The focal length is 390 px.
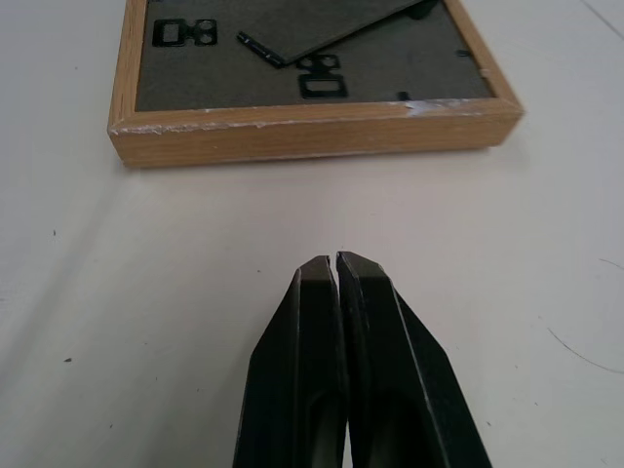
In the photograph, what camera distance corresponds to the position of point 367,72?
6.27 inches

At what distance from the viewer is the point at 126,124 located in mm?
132

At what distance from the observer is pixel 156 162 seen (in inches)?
5.65

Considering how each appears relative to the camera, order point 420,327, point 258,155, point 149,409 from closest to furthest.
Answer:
1. point 420,327
2. point 149,409
3. point 258,155

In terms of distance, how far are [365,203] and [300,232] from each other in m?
0.029

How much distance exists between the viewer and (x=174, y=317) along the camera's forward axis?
119 mm

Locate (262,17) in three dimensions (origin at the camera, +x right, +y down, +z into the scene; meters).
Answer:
(-0.020, -0.097, 0.171)

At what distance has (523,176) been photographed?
16.4cm

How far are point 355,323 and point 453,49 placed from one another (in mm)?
156

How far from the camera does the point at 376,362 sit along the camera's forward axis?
61mm

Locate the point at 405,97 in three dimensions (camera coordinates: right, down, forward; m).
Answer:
(0.039, -0.055, 0.153)

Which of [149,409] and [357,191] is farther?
[357,191]

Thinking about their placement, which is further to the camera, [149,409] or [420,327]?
[149,409]

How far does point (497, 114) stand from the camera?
15.2 cm

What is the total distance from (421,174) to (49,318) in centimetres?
14.3

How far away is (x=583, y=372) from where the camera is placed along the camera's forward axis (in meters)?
0.121

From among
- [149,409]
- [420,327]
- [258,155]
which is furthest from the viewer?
[258,155]

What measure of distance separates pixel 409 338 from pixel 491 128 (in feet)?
0.411

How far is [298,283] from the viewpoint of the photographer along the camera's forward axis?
0.252 ft

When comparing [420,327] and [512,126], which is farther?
[512,126]

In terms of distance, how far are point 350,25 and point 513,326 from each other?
0.461 feet

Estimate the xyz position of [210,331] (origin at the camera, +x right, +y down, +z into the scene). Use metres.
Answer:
(-0.030, 0.030, 0.117)

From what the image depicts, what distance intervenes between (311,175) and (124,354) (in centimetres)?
9.1
